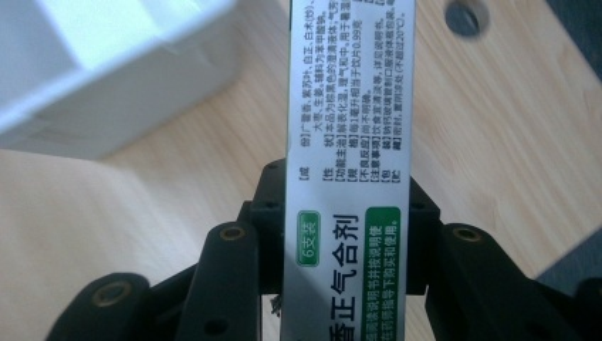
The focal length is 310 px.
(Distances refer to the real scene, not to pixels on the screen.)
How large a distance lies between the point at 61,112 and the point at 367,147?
17.5 centimetres

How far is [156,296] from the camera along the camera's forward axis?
0.065 m

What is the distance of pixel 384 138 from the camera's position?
7.2 cm

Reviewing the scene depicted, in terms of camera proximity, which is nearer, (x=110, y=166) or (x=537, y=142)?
(x=110, y=166)

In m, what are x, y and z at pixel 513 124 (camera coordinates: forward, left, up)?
(0.310, -0.215, 0.046)

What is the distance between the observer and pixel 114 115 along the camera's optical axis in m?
0.206

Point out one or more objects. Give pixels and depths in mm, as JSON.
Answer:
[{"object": "carton", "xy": [348, 107], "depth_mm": 72}]

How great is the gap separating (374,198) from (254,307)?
0.036 metres

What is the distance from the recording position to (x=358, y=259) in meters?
0.072

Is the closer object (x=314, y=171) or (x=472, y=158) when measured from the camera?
(x=314, y=171)

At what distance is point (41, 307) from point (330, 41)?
321mm

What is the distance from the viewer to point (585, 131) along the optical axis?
318 millimetres

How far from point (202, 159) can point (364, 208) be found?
0.229 meters

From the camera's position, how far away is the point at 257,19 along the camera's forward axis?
292 millimetres

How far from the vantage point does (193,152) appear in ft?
0.906

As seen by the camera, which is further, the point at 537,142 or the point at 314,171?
the point at 537,142

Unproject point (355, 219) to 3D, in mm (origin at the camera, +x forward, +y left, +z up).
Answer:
(72, -13, -11)

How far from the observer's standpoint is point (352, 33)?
0.233 ft
